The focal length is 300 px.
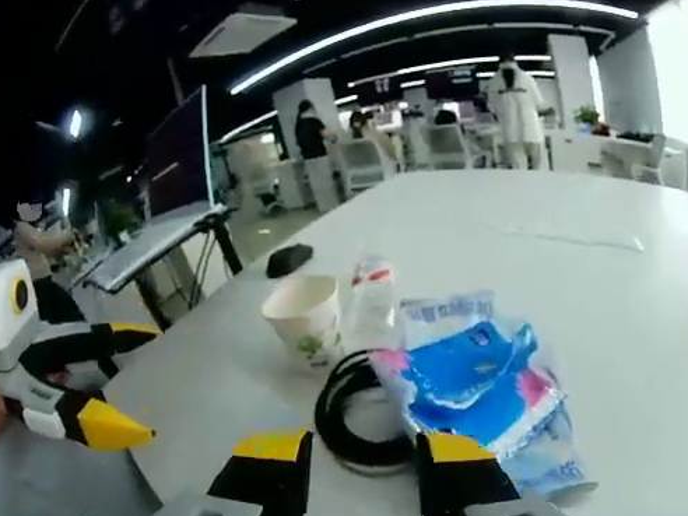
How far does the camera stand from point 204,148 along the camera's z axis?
0.464 metres

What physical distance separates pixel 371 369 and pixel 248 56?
185.21 inches

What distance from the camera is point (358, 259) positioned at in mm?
506

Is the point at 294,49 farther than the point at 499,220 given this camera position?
Yes

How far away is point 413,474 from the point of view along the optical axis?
0.163 metres

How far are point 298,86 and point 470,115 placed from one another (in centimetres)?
336.5

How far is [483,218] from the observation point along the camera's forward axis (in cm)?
54.4

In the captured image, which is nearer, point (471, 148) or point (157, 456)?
point (157, 456)

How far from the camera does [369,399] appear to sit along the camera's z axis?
23.8cm

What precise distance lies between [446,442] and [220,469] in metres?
0.222

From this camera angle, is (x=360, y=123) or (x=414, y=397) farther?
(x=360, y=123)

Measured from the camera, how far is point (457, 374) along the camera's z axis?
188 mm

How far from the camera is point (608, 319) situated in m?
0.221

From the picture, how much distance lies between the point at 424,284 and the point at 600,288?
0.244 metres

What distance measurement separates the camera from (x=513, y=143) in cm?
221.3

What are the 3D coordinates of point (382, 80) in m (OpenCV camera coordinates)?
(0.431, -2.175, 3.105)

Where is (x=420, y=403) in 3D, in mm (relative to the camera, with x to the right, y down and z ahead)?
(42, 79, 144)

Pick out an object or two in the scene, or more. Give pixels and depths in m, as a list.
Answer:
- coil [357,411]: 0.228 m
- cup [302,316]: 0.242 m
- packet [483,371]: 0.186 m
